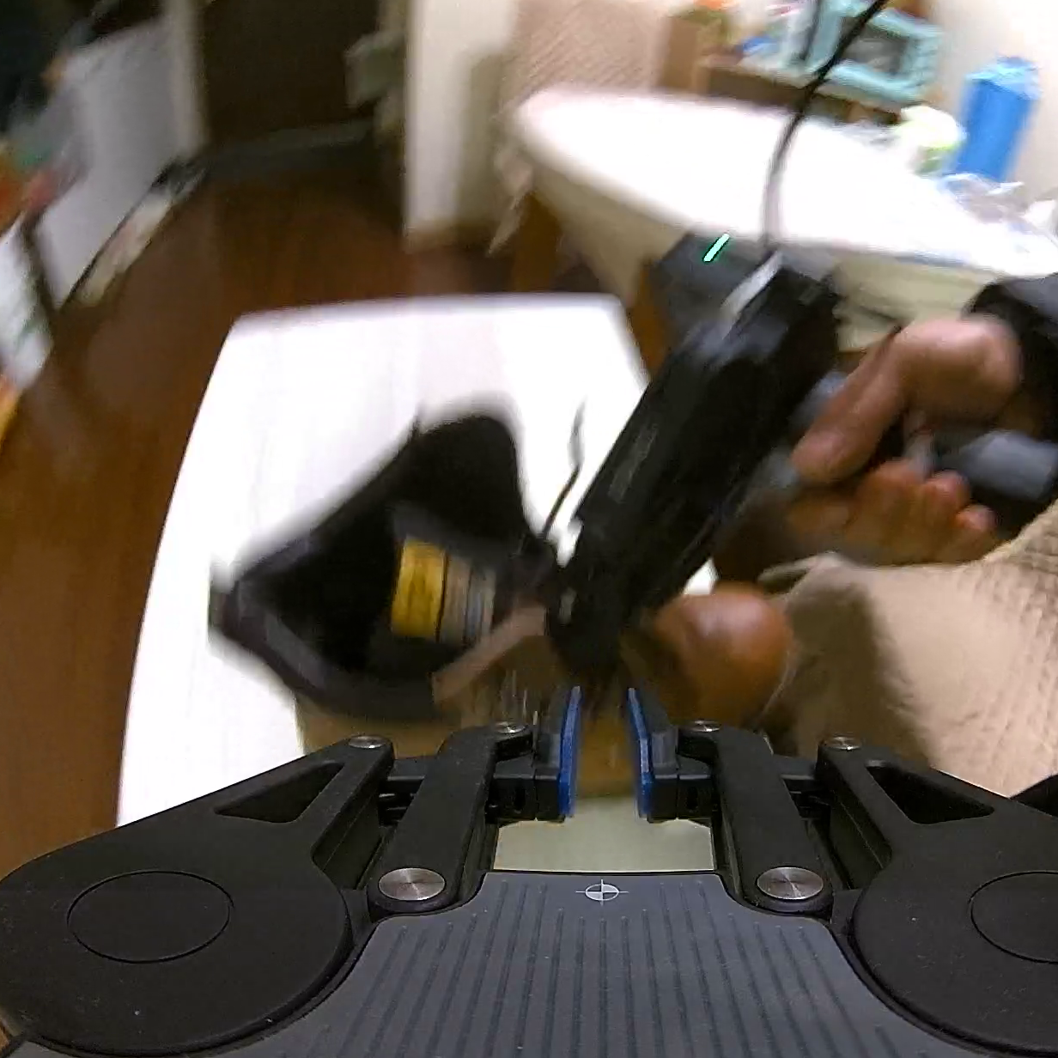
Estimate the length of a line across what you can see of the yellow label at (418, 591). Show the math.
Real size ≈ 3.5 cm
Edge pixels: (412, 637), (425, 543)
Size in the image = √((425 - 412)² + (637 - 543)²) = 95 px
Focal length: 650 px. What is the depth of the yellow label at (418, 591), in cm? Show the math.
Depth = focal length · real size / size in the image = 650 · 3.5 / 95 = 23.9 cm
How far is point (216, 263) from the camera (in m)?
1.85
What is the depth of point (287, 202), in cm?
220.3
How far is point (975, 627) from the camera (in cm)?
74.2
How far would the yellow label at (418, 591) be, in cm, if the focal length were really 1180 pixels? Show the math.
Depth = focal length · real size / size in the image = 1180 · 3.5 / 95 = 43.5 cm
